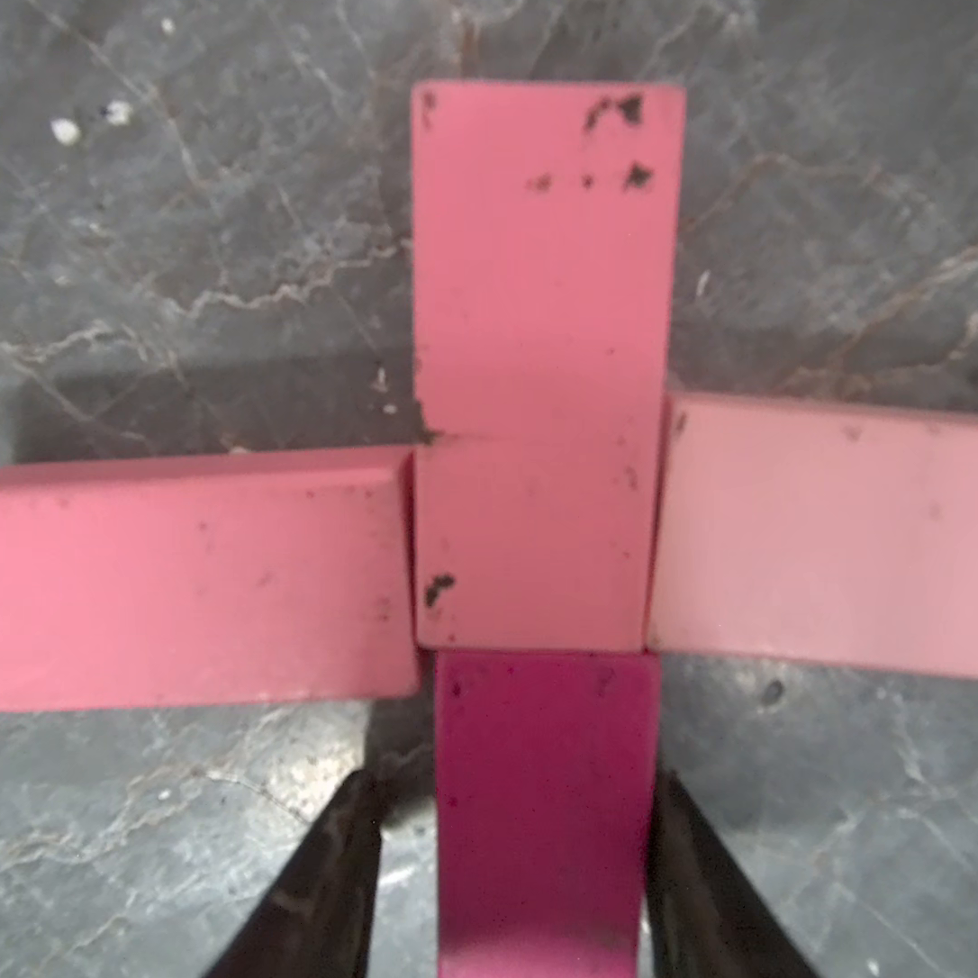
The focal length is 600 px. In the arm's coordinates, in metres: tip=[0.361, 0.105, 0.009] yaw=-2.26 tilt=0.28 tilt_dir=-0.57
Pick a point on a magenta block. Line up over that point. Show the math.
Magenta block: at (543, 805)
Spot straight below the gripper: (522, 801)
Error right in the picture ≈ 0.003 m
Error up in the picture ≈ 0.010 m
Picture right, in the arm's axes = (cos(yaw), sin(yaw)) = (cos(-2.26), sin(-2.26)) = (-0.636, -0.772)
Picture up, in the arm's axes = (-sin(yaw), cos(yaw)) = (0.772, -0.636)
Move = error right * picture right + error up * picture up = 0.003 * (-0.636, -0.772) + 0.010 * (0.772, -0.636) = (0.006, -0.009) m
New position = tip + move = (0.361, 0.105) + (0.006, -0.009) = (0.367, 0.096) m
Distance to move = sqrt(0.006^2 + (-0.009)^2) = 0.011 m
Lined up before the move (within 0.02 m)? 0.011 < 0.02, so yes
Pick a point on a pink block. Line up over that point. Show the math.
Pink block: at (543, 291)
Spot straight below the gripper: (522, 801)
Error right in the picture ≈ 0.002 m
Error up in the picture ≈ 0.072 m
Picture right, in the arm's axes = (cos(yaw), sin(yaw)) = (cos(-2.26), sin(-2.26)) = (-0.636, -0.772)
Picture up, in the arm's axes = (-sin(yaw), cos(yaw)) = (0.772, -0.636)
Move = error right * picture right + error up * picture up = 0.002 * (-0.636, -0.772) + 0.072 * (0.772, -0.636) = (0.054, -0.047) m
New position = tip + move = (0.361, 0.105) + (0.054, -0.047) = (0.415, 0.058) m
Distance to move = sqrt(0.054^2 + (-0.047)^2) = 0.072 m
Lined up before the move (within 0.02 m)? 0.072 >= 0.02, so no
